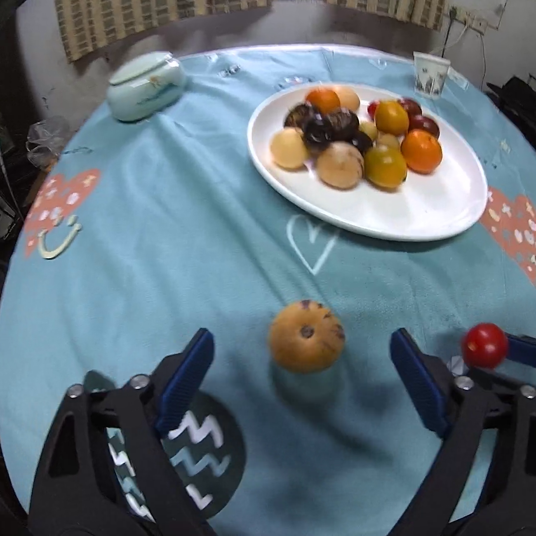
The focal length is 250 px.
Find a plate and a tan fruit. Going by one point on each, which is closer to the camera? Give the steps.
Plate: at (425, 214), depth ≈ 20.9 cm
Tan fruit: at (306, 343), depth ≈ 13.5 cm
Compare the depths: 13.5 < 20.9
Closer to the camera: tan fruit
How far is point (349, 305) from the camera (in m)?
0.17
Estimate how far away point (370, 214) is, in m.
0.20
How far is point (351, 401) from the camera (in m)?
0.14
